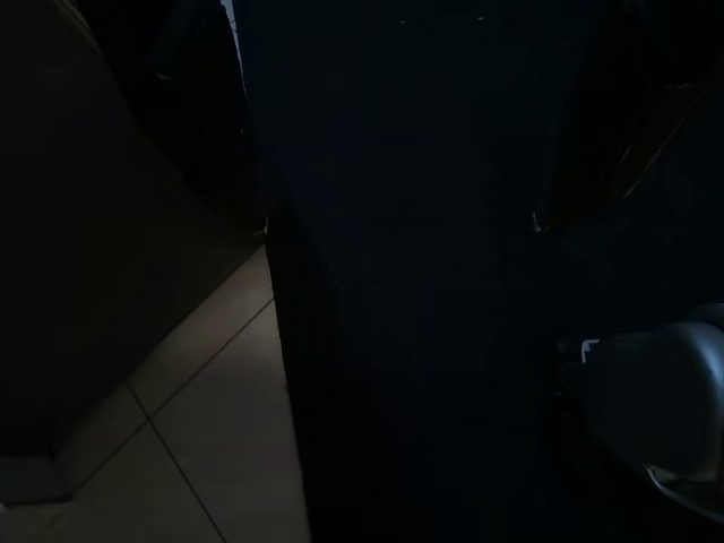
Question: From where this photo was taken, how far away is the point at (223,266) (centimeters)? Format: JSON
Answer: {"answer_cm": 68.2}

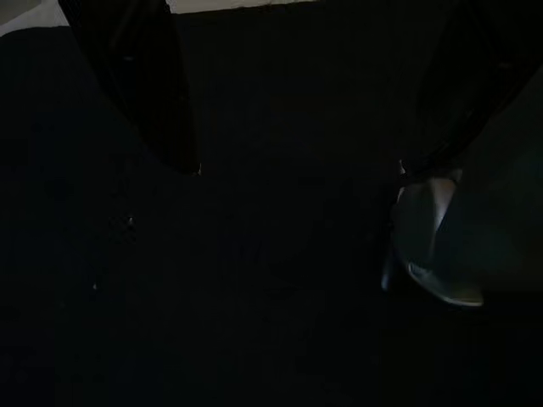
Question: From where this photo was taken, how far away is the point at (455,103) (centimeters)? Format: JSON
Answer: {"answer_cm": 8.0}

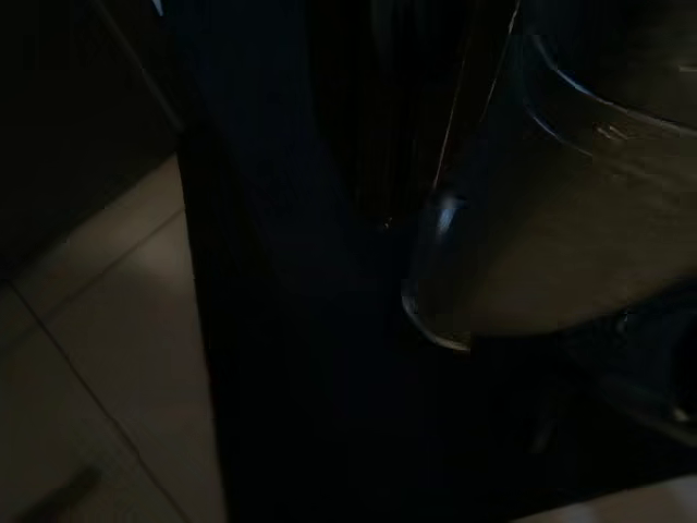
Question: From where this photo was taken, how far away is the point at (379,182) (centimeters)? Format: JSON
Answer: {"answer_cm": 8.6}

